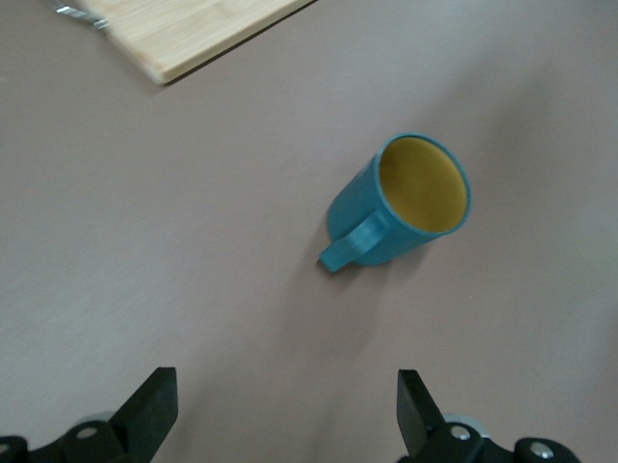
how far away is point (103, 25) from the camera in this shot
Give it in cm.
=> About 30.3 cm
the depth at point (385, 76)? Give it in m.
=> About 0.426 m
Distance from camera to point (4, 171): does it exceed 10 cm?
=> Yes
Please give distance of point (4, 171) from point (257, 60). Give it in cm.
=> About 23.2 cm
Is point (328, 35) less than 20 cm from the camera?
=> No
